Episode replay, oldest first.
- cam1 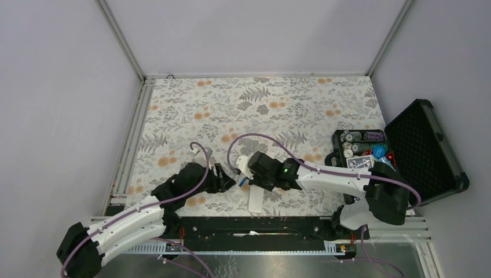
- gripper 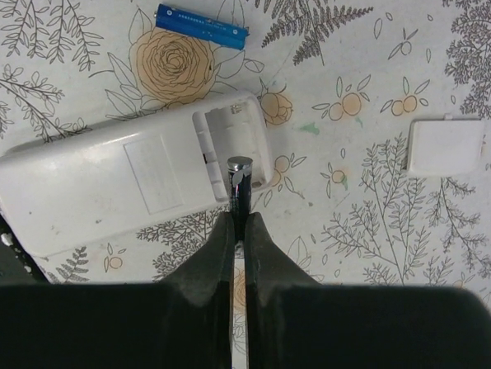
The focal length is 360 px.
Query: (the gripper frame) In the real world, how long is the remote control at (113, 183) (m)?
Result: 0.132
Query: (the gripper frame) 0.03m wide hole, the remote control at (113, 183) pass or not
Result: Nope.
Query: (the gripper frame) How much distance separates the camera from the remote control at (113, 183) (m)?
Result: 0.171
